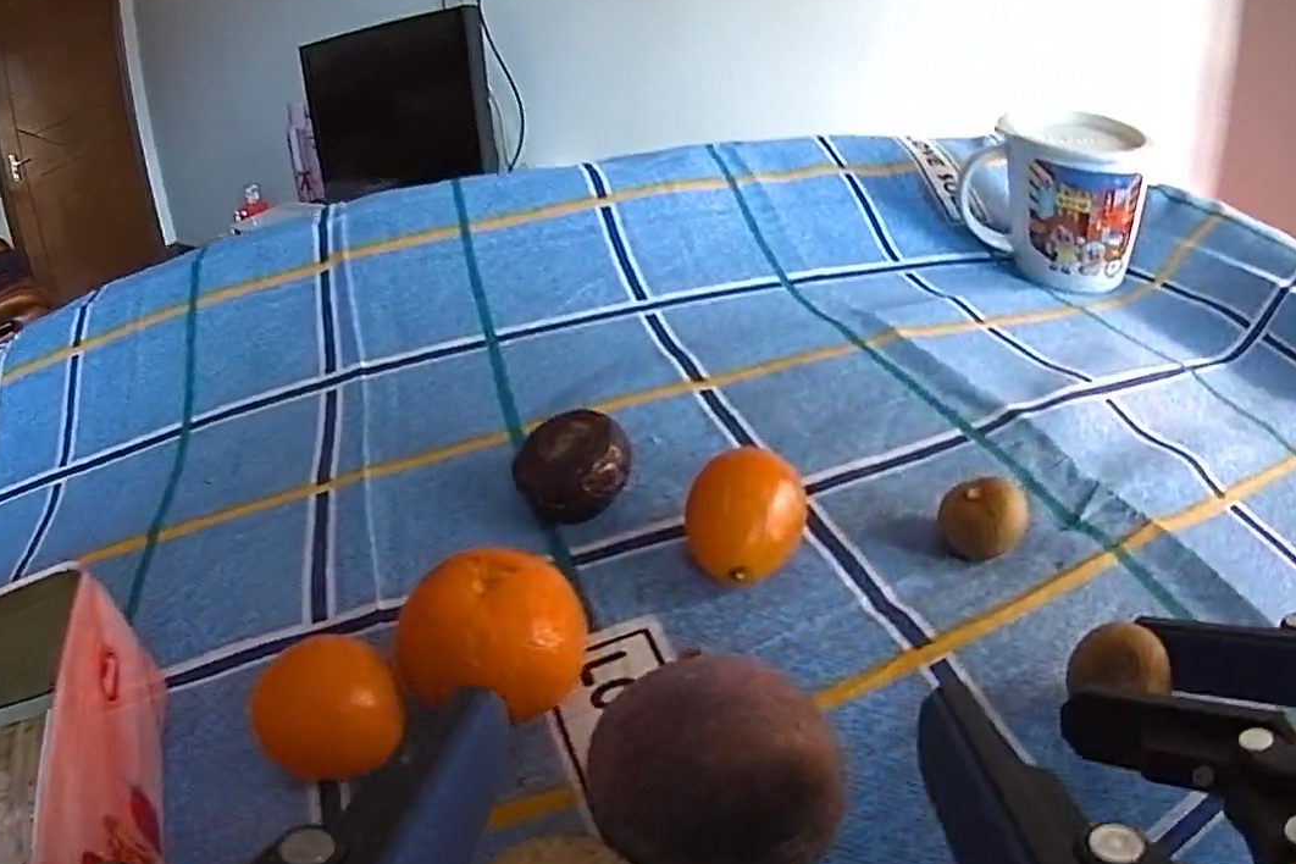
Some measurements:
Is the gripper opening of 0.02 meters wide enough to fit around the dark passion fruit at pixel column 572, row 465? no
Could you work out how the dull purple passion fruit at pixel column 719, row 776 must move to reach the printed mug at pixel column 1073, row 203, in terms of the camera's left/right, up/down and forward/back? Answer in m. right: 0.201 / up: 0.212 / forward: 0.242
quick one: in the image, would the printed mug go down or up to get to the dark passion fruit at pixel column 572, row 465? down
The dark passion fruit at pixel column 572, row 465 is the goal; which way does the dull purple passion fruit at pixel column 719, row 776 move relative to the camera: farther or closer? farther
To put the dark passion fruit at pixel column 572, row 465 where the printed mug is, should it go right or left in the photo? right
